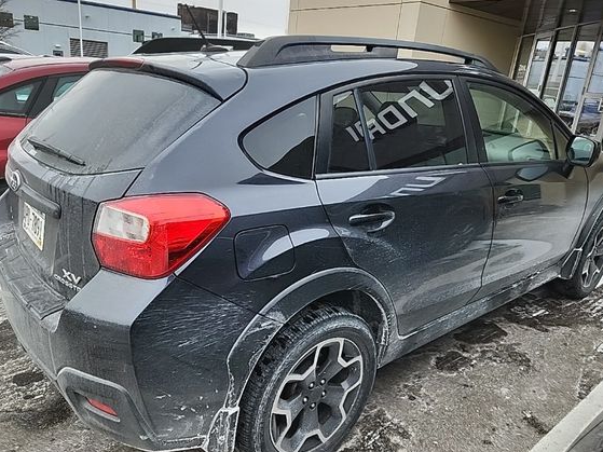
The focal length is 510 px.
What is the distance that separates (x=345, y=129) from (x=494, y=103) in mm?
1223

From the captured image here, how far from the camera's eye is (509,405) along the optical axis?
269cm

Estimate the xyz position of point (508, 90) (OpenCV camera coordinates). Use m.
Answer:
(1.18, -0.77, 2.91)

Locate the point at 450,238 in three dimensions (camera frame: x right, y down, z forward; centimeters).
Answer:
(71, 6, 243)

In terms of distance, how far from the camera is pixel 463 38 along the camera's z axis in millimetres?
9536

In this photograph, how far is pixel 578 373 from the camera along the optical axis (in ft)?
9.96

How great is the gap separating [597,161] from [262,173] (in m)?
2.78

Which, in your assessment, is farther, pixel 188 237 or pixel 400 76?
pixel 400 76

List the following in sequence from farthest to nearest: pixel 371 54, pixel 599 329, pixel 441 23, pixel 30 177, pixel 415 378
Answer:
pixel 441 23 → pixel 599 329 → pixel 415 378 → pixel 371 54 → pixel 30 177

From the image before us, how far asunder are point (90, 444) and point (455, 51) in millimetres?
2634

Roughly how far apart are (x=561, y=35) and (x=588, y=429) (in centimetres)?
1074

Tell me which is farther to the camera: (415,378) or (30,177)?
(415,378)

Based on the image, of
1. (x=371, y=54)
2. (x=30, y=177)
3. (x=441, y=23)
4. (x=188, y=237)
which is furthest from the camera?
(x=441, y=23)

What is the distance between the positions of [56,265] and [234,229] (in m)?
0.69

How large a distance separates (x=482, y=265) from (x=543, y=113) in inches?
46.0

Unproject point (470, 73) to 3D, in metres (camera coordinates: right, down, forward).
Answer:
(0.88, -0.79, 2.65)

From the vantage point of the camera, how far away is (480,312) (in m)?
2.95

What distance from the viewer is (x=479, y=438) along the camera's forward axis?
2425 millimetres

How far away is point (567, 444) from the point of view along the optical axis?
2.41 meters

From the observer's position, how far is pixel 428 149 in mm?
2399

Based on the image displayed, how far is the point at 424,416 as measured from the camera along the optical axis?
2.54 meters

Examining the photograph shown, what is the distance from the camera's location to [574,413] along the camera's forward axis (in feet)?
8.74

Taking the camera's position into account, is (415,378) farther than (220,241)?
Yes
